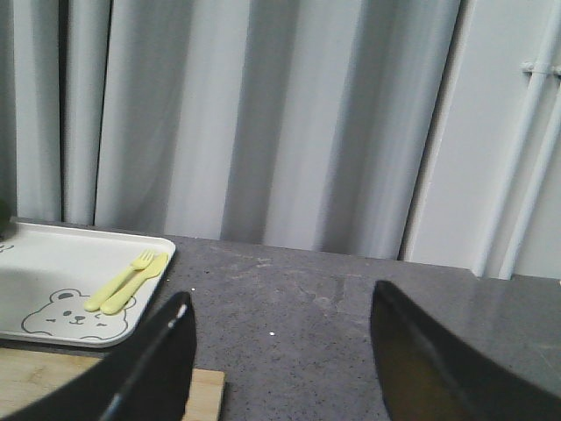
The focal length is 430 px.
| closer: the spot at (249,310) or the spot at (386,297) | the spot at (386,297) |
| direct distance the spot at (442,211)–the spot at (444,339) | 0.699 m |
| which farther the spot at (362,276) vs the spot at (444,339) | the spot at (362,276) |
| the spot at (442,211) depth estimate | 0.736 m |
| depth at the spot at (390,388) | 0.099 m |
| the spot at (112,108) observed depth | 0.689 m |
